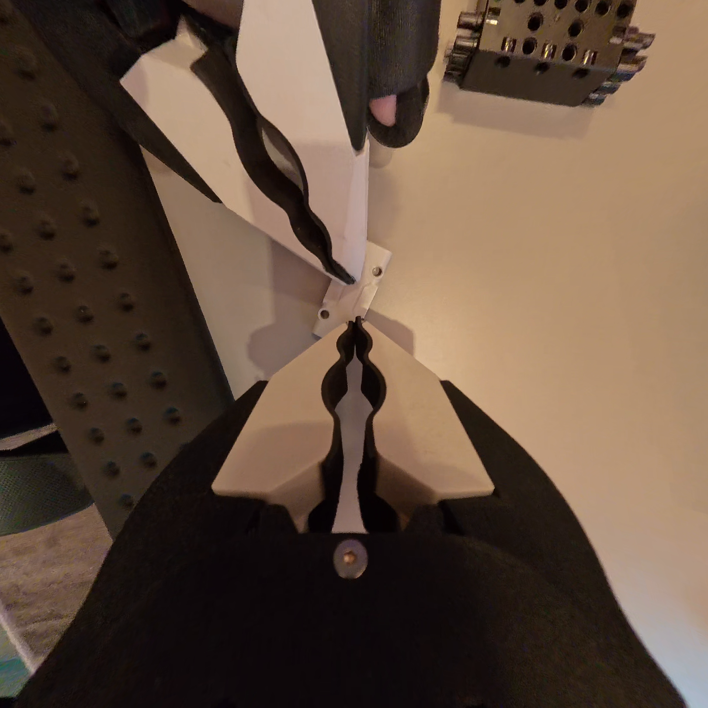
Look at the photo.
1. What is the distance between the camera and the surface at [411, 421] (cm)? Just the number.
8.1
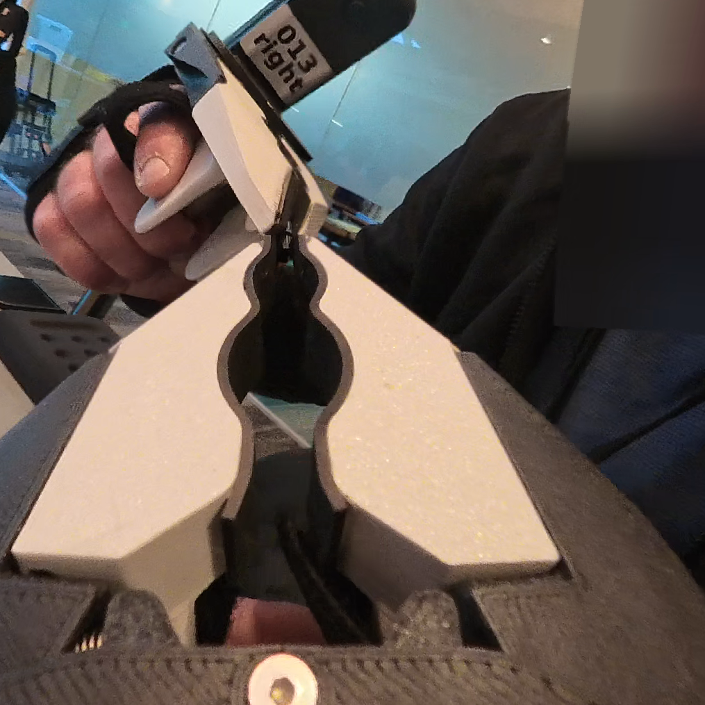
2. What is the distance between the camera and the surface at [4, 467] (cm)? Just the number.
7.1
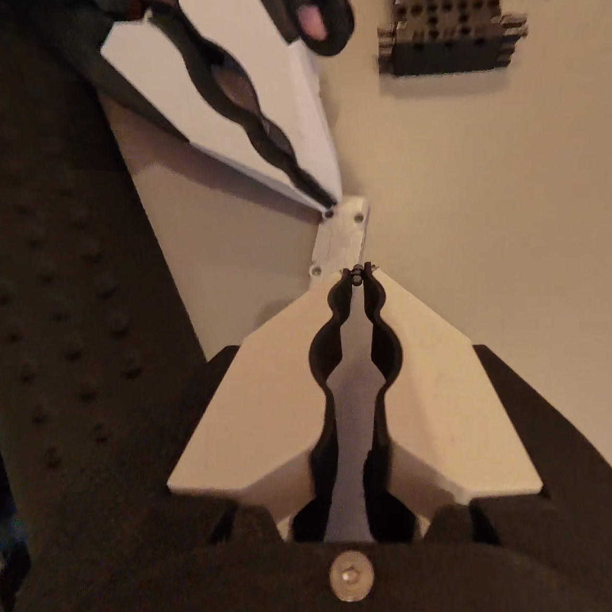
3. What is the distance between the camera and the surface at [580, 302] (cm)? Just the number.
17.6
